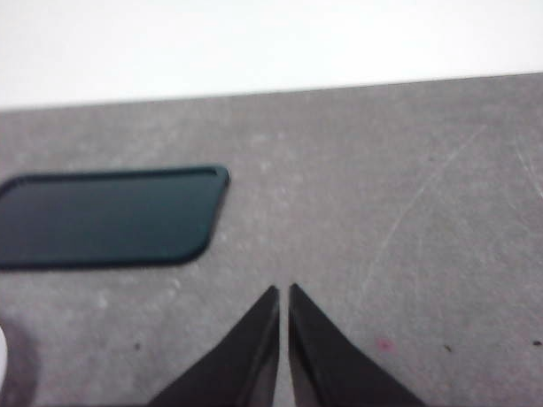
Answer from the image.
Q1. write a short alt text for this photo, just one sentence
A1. a dark tray lies on a scuffed grey surface, with dark gripper fingers poking in from the bottom.

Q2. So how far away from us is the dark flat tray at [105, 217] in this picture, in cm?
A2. About 39.6 centimeters

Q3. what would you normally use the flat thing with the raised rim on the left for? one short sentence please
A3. it's normally used for holding or carrying things.

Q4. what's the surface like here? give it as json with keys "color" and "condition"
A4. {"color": "grey", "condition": "scratched and speckled"}

